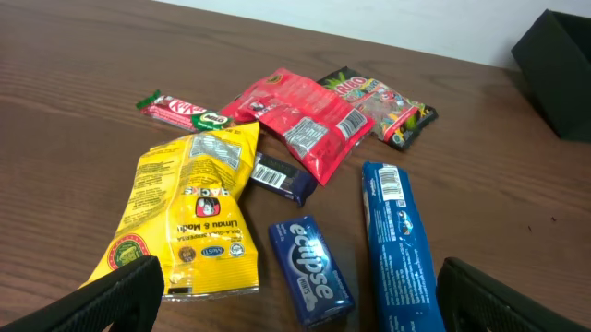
### Would the centre of the photo get closer to the yellow bag @ x=181, y=225 if the yellow bag @ x=181, y=225 were nudged slightly rightward?
yes

### If I tell someone to run a cable straight from the camera to one object, which needs more cable, the small blue packet @ x=320, y=294 or the red packet @ x=319, y=124?
the red packet

